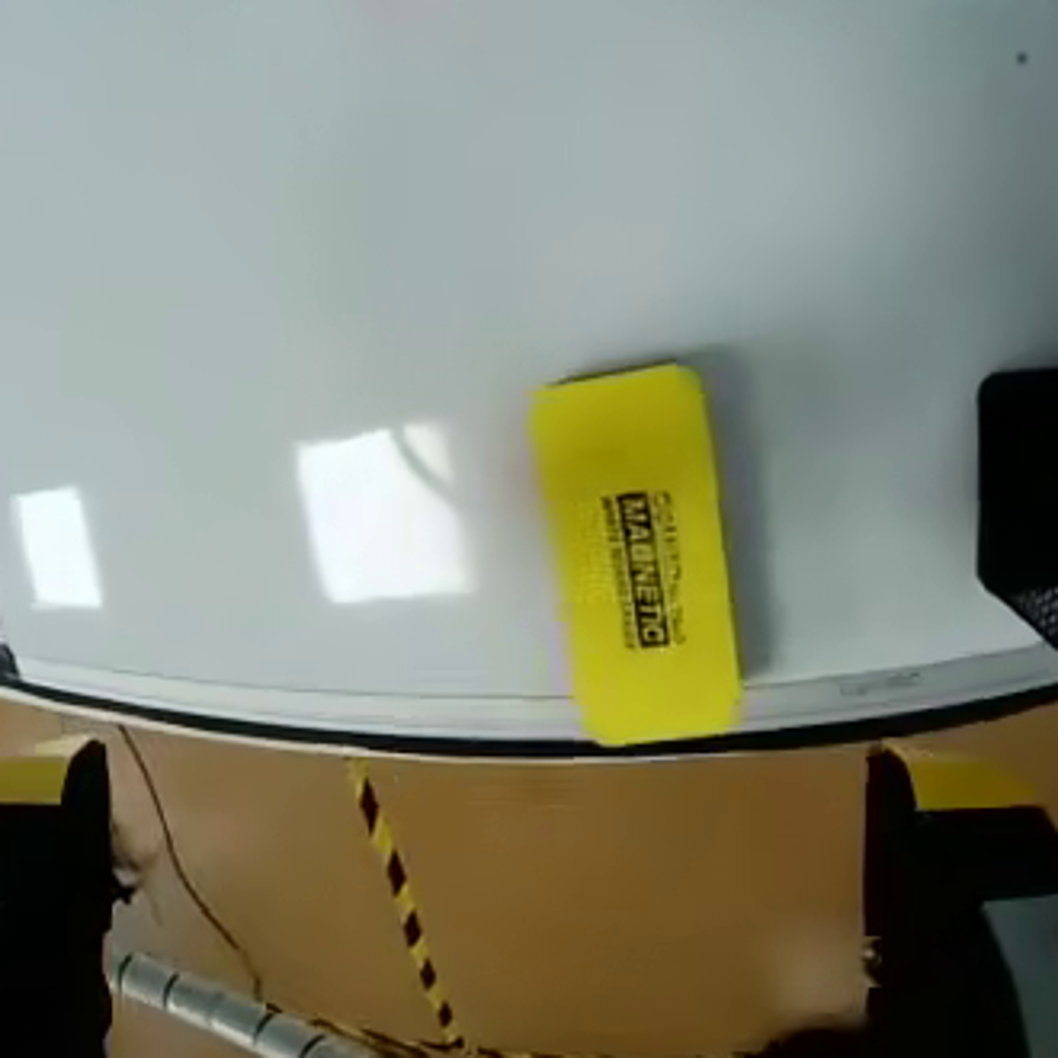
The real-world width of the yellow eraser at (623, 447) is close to 0.05 meters.
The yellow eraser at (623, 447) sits 0.18 meters from the camera.
